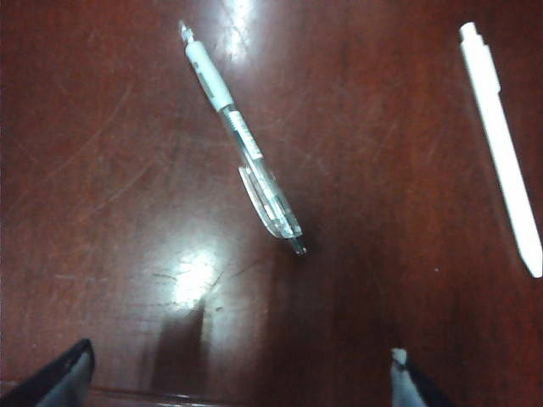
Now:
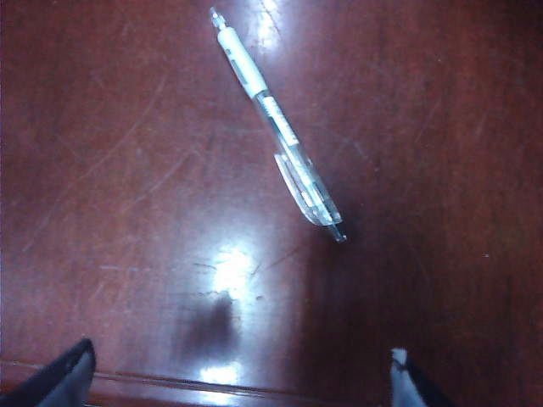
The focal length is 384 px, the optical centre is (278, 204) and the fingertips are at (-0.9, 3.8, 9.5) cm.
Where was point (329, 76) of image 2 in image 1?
[293, 93]
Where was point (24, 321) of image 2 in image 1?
out of view
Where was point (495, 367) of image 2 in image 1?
[443, 376]
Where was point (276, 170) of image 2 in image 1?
[239, 182]
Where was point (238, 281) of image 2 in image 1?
[198, 292]
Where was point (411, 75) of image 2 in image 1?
[370, 98]
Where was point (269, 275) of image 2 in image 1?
[229, 286]
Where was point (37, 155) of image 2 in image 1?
out of view
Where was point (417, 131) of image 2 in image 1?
[375, 150]
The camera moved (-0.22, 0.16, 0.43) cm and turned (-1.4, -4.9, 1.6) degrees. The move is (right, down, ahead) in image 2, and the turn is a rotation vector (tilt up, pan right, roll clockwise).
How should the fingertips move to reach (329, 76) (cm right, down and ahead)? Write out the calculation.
In image 1: (293, 93)
Lens distortion: small
Corrected for the turn = (293, 93) rotated by (1.4, 4.9, -1.6) degrees = (323, 81)
Disparity in x = 323 - 329 = -6 px, too small to triangulate
Depth by eye ≈ 20.4 cm
Right of the camera = (x - centre x) * depth / focal length = (329 - 278) * 20.4 / 384 = 2.7 cm
Down from the camera = (y - centre y) * depth / focal length = (76 - 204) * 20.4 / 384 = -6.8 cm
Offset = (right, down, depth) - fingertips = (2.7, -6.8, 20.4) - (-0.9, 3.8, 9.5) = (3.6, -10.6, 10.9) cm
Between the fingers? no
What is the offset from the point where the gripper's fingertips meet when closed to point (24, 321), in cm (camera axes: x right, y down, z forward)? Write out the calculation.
In image 1: out of view, so can't triangulate
Depth by eye ≈ 19.4 cm
Right of the camera = (x - centre x) * depth / focal length = (24 - 278) * 19.4 / 384 = -12.8 cm
Down from the camera = (y - centre y) * depth / focal length = (321 - 204) * 19.4 / 384 = 5.9 cm
Offset = (right, down, depth) - fingertips = (-12.8, 5.9, 19.4) - (-0.9, 3.8, 9.5) = (-11.9, 2.1, 9.9) cm
Between the fingers? no
